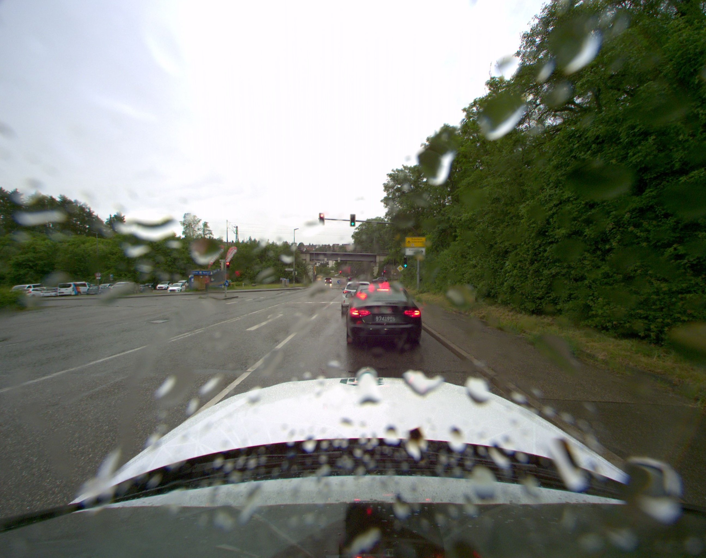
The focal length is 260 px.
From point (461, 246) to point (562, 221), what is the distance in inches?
276

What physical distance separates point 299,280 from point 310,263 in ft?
46.1

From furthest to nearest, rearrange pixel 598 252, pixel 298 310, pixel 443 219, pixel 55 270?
pixel 55 270
pixel 443 219
pixel 298 310
pixel 598 252

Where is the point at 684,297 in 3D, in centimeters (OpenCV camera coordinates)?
(511, 31, 413)

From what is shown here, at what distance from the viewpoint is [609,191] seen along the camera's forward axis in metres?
6.23

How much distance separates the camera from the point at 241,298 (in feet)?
75.7

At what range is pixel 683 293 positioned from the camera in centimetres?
414

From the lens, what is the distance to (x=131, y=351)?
576 centimetres

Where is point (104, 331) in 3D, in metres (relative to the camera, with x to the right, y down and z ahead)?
(-8.17, 1.71, 8.52)

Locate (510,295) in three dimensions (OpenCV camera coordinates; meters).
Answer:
(5.10, 0.60, 8.85)

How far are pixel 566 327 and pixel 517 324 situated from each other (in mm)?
1312

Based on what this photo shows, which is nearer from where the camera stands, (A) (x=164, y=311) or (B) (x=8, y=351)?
(B) (x=8, y=351)

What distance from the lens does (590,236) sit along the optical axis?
19.0 feet

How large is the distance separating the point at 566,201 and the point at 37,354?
12364 millimetres

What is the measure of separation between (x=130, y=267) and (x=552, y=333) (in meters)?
70.6

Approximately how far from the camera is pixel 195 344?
20.9 ft

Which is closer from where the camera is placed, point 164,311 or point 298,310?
point 298,310

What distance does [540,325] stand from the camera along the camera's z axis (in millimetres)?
7108

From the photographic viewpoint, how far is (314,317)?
423 inches

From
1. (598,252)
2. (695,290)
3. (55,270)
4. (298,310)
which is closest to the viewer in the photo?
(695,290)

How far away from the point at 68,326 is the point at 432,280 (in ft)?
63.3

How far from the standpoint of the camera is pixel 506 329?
7.63 meters

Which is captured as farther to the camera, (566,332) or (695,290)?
(566,332)
